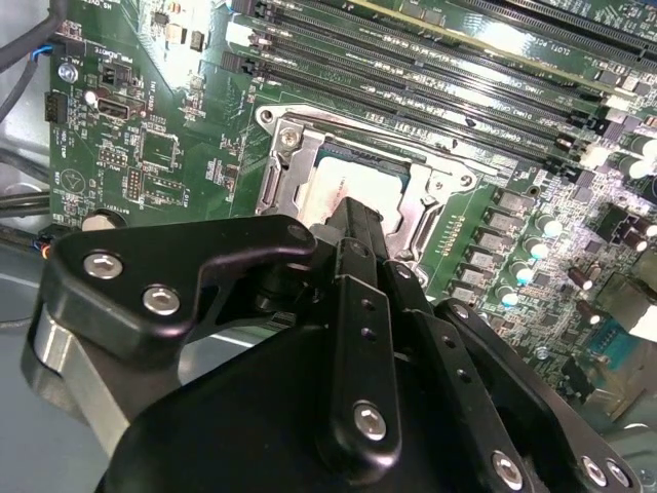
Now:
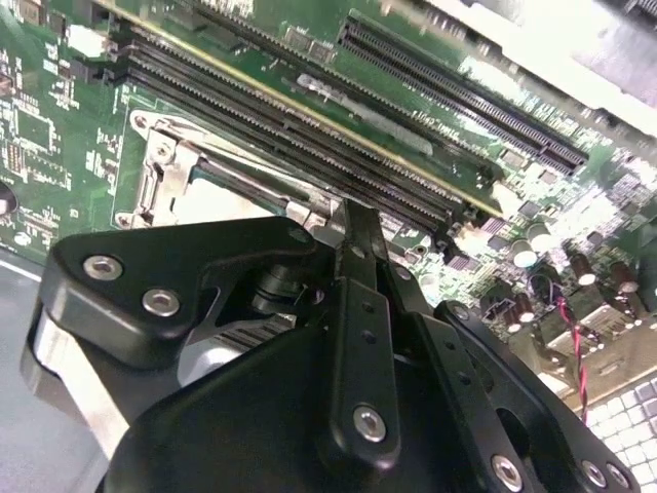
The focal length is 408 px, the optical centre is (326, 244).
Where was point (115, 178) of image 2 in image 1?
[234, 182]
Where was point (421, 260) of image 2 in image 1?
[535, 202]
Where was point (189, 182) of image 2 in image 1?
[315, 165]
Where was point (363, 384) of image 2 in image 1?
on the gripper
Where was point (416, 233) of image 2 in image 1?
[528, 174]
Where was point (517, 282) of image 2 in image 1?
[630, 204]
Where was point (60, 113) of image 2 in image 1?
[186, 126]
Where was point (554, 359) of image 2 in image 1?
out of view
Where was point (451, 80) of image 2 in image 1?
[556, 9]
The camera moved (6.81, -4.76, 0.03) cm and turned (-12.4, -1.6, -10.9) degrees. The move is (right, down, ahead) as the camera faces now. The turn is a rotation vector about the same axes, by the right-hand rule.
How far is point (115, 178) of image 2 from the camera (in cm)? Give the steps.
In image 1: (234, 182)
Lens distortion: small
Without the rotation = (234, 182) rotated by (12.4, 1.6, 10.9) degrees = (263, 72)
Shift in x = 263 - 115 = 148 px
Pixels from centre = 263 - 326 = -63 px
Depth = (focal length · move right - pixels from centre · move ahead) / shift = (408 · 6.81 - (-63) · 0.03) / 148 = (2778.48 - (-1.89)) / 148 = 2780.37 / 148 = 18.8 cm
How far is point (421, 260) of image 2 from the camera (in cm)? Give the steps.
In image 1: (535, 202)
Lens distortion: small
Without the rotation = (535, 202) rotated by (12.4, 1.6, 10.9) degrees = (571, 153)
Shift in x = 571 - 421 = 150 px
Pixels from centre = 571 - 326 = 245 px
Depth = (focal length · move right - pixels from centre · move ahead) / shift = (408 · 6.81 - 245 · 0.03) / 150 = (2778.48 - 7.35) / 150 = 2771.13 / 150 = 18.5 cm
